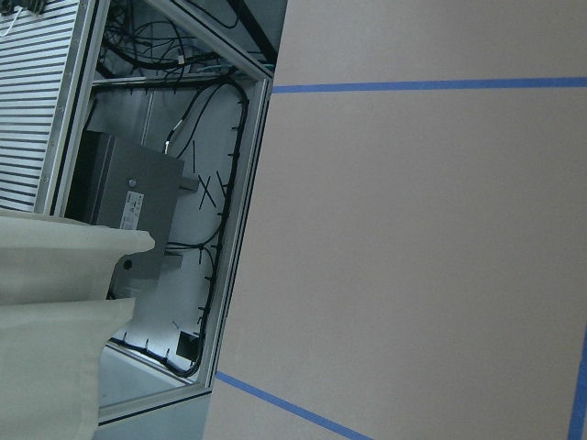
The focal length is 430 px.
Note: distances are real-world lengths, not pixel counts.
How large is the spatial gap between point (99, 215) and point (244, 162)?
0.55m

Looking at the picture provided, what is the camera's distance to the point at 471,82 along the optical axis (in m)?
0.46

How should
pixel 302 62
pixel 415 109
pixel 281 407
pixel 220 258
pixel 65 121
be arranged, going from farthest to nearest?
1. pixel 220 258
2. pixel 65 121
3. pixel 302 62
4. pixel 281 407
5. pixel 415 109

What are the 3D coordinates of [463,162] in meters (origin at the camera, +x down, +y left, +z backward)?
(-0.063, -0.180, -0.452)

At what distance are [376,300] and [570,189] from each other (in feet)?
0.72

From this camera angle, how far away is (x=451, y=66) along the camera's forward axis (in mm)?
471

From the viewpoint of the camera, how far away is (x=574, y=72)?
408 mm

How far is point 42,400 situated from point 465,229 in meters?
1.00

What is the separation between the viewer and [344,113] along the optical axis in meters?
0.53

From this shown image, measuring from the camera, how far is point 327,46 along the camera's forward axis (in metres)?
0.56

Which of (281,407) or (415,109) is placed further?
(281,407)

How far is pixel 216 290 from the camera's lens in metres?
1.59

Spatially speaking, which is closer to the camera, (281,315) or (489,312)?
(489,312)

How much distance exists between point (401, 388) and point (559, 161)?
0.911 ft

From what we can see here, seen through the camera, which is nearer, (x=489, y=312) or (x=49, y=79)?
(x=489, y=312)

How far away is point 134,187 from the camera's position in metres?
1.40

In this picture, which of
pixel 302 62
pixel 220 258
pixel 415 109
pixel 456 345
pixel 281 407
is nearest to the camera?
pixel 456 345

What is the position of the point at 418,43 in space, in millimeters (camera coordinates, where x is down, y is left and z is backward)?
(-207, -145, -494)

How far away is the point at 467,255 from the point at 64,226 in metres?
0.80

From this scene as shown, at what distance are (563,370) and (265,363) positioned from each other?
32.6 cm

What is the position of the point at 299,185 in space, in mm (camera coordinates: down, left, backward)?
(-47, -8, -553)

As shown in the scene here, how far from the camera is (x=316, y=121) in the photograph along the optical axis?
0.55 meters

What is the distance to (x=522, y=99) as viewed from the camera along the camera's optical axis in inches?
16.90
